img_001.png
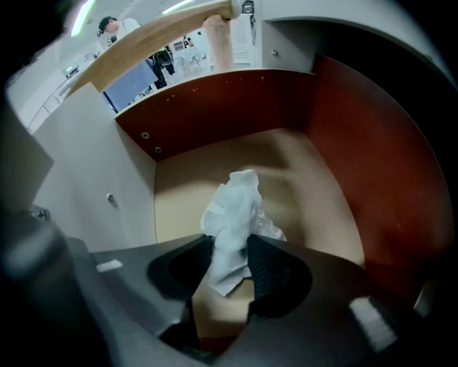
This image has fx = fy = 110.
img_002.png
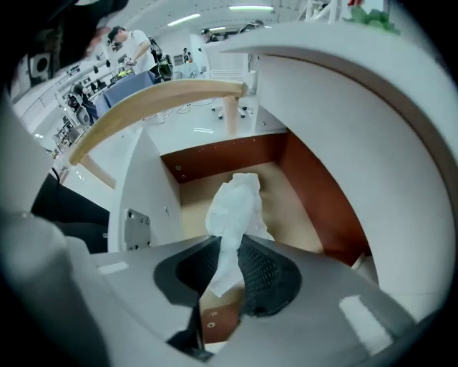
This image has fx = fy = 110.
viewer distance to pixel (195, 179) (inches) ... 9.5
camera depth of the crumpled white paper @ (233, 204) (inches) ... 3.9
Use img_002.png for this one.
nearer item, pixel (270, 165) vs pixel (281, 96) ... pixel (281, 96)
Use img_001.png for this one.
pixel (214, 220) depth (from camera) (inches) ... 3.8
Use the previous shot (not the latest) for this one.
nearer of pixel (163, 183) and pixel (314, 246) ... pixel (314, 246)
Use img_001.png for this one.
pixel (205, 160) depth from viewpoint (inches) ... 6.0
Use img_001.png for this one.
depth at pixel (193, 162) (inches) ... 6.1
